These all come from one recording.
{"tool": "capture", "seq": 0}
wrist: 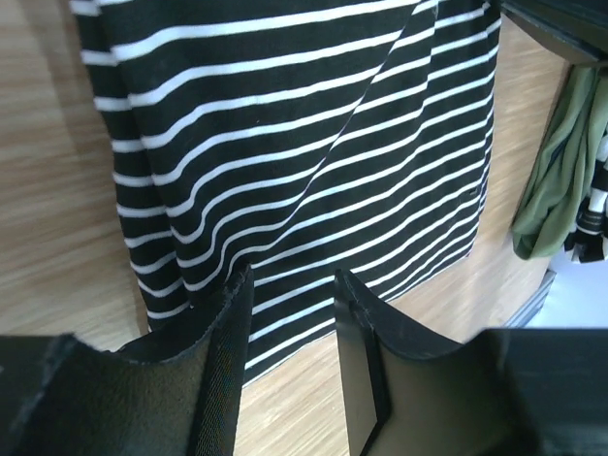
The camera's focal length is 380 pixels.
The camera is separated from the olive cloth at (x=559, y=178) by 339 millimetres.
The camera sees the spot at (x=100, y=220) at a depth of 110 millimetres.
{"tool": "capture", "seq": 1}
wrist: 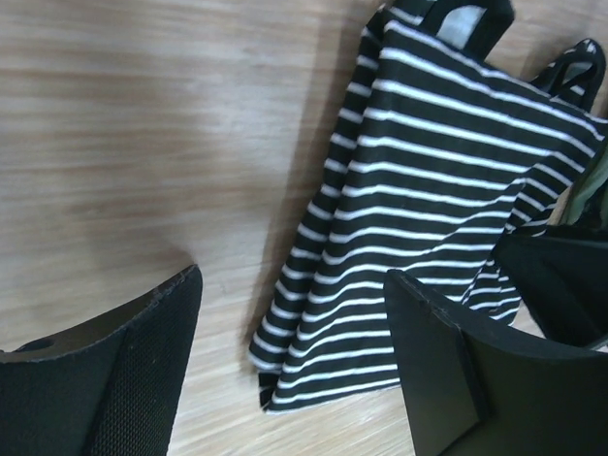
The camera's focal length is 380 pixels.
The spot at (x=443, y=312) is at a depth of 96 millimetres.
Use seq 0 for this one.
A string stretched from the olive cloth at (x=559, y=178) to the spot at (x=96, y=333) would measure 376 millimetres.
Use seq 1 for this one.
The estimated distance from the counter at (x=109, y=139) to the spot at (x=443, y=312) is 109 millimetres.
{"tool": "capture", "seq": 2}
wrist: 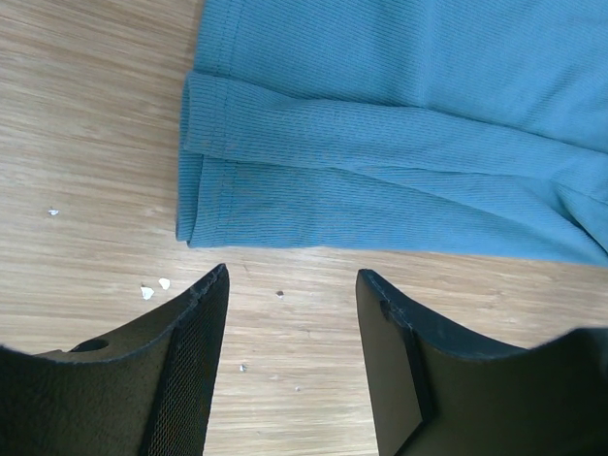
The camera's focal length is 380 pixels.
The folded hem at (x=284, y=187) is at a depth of 195 millimetres.
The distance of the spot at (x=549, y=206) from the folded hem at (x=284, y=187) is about 181 millimetres.
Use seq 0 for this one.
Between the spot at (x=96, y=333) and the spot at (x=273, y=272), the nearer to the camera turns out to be the spot at (x=96, y=333).
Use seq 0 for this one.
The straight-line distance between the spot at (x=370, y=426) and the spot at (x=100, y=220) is 91 millimetres.
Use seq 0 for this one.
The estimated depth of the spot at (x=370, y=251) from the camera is 187 millimetres.
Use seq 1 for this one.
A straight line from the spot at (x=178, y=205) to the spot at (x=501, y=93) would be 140 millimetres long.
